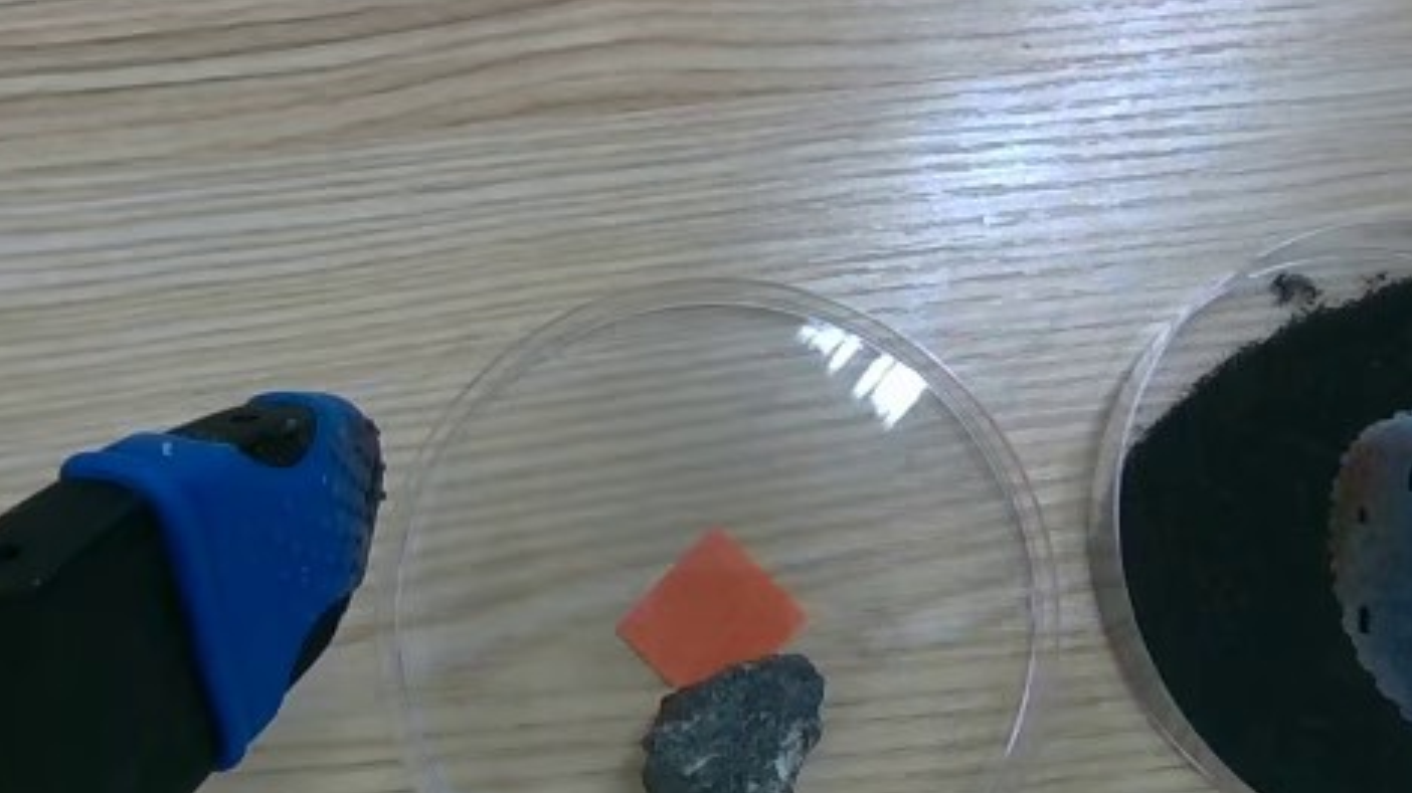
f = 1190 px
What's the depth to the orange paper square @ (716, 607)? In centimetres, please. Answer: The depth is 17.0 cm.
